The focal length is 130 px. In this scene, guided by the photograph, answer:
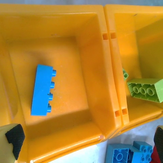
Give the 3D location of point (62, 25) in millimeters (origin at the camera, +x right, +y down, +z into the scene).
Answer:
(-22, -67, 161)

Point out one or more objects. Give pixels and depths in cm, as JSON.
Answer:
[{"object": "lime lego", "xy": [148, 89], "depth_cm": 20.7}]

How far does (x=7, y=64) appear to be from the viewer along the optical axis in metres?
0.156

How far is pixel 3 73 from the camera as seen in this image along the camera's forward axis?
124 mm

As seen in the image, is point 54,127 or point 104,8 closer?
point 104,8

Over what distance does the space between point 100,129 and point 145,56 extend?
0.155 meters

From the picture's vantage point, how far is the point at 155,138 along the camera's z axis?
0.296ft

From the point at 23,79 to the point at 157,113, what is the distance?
0.219 metres

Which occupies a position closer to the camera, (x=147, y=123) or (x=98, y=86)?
(x=98, y=86)

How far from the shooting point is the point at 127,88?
0.813 ft

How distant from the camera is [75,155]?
0.725ft

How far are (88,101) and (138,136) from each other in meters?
0.139

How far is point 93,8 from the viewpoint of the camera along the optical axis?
0.140 meters

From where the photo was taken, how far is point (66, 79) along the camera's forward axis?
21.0cm

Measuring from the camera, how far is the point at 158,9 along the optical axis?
0.172 m

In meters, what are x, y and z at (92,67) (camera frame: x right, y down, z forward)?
(0.015, -0.018, 0.179)

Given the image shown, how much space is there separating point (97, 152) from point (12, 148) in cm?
18.7

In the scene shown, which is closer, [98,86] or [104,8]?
[104,8]
